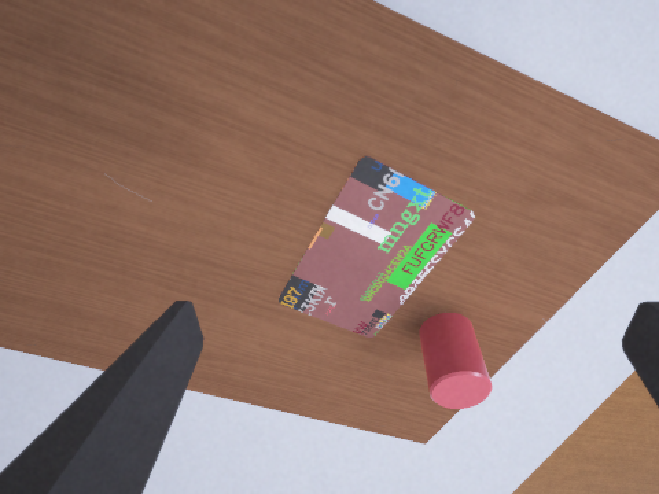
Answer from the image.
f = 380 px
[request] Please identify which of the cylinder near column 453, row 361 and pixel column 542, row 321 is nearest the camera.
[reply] cylinder near column 453, row 361
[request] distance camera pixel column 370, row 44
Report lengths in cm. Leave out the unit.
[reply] 12.0
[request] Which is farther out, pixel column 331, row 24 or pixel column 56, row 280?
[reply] pixel column 56, row 280
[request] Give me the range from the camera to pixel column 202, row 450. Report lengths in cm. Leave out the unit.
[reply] 27.9
